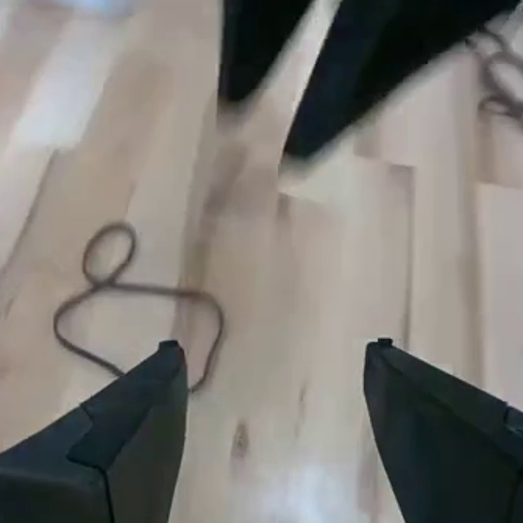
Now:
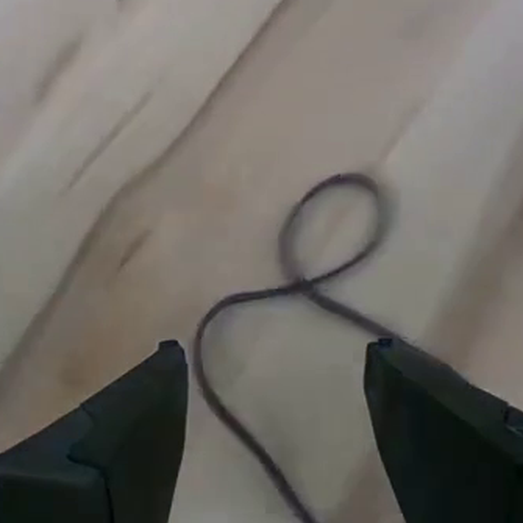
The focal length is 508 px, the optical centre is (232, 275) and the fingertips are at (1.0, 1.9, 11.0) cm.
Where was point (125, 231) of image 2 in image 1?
[3, 298]
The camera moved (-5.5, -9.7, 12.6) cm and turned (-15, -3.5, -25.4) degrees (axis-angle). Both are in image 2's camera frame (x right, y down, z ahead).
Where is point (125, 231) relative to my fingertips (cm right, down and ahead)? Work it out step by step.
Match in image 1: (3, 298)
Lens distortion: small
Corrected for the turn = (3, 298) rotated by (15, 3.5, 25.4) degrees = (71, 71)
Parallax in y = 71 − 231 = -160 px
Pixels from centre = 71 − 275 = -204 px
Depth = (focal length × move down − pixels from centre × move ahead) ÷ parallax = (508 × (-9.7) − (-204) × 12.6) ÷ (-160) = (-4927.6 − (-2570.4)) ÷ (-160) = -2357.2 ÷ (-160) = 14.7 cm
Right of the camera = (x − centre x) × depth ÷ focal length = (125 − 232) × 14.7 ÷ 508 = -3.1 cm
Down from the camera = (y − centre y) × depth ÷ focal length = (231 − 275) × 14.7 ÷ 508 = -1.3 cm
From the fingertips = (right, down, depth) − fingertips = (-3.1, -1.3, 14.7) − (1.0, 1.9, 11.0) = (-4.1, -3.2, 3.7) cm
Is that point where the fingertips would close? no
